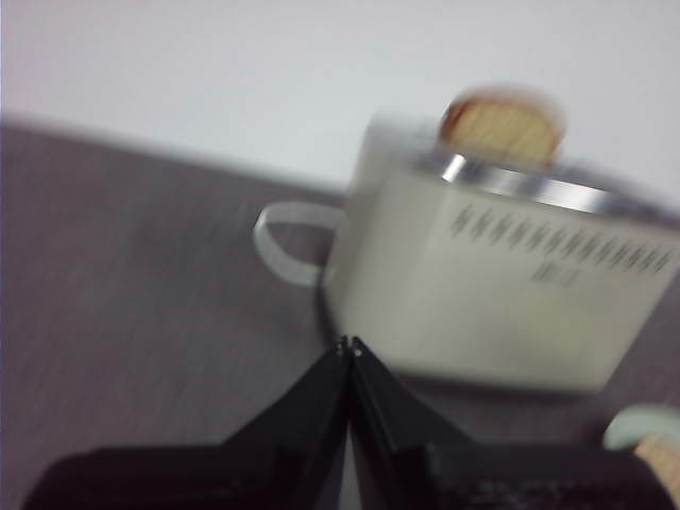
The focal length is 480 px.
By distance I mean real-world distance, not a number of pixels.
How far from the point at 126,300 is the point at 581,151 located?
773mm

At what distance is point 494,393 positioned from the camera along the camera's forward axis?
38.8 centimetres

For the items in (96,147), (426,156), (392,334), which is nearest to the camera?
(426,156)

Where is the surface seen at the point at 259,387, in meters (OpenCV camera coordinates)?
(-0.060, 0.089, 0.327)

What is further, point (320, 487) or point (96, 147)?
point (96, 147)

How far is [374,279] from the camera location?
0.34 metres

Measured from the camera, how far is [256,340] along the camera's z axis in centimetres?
37.0

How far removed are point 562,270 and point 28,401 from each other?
336 millimetres

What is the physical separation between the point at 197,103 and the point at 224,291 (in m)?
0.42

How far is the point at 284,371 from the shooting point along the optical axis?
0.35 m

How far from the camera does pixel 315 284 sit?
0.47 meters

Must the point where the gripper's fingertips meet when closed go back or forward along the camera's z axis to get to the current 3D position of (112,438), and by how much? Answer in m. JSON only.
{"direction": "forward", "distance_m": 0.130}

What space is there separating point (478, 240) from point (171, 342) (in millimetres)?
223

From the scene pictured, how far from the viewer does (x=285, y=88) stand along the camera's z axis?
2.410 feet

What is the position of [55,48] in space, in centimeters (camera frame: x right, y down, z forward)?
(-40.2, -28.6, 66.5)

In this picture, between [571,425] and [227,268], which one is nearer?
[571,425]

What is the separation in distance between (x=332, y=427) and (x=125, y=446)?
0.21m

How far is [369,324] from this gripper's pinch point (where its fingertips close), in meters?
0.21

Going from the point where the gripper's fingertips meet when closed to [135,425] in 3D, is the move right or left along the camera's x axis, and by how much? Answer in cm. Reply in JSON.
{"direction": "left", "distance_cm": 12.0}

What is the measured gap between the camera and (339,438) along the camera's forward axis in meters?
0.11

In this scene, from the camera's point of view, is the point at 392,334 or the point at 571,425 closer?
the point at 392,334

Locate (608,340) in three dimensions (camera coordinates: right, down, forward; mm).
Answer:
(199, 65, 371)

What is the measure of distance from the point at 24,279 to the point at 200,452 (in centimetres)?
37.4

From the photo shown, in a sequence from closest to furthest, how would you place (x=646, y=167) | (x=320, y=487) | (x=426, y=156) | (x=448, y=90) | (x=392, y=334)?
(x=320, y=487)
(x=426, y=156)
(x=392, y=334)
(x=448, y=90)
(x=646, y=167)

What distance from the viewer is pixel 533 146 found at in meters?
0.39

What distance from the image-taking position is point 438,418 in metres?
0.09

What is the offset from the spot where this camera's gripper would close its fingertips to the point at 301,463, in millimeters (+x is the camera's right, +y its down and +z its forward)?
(-7, 3, -63)
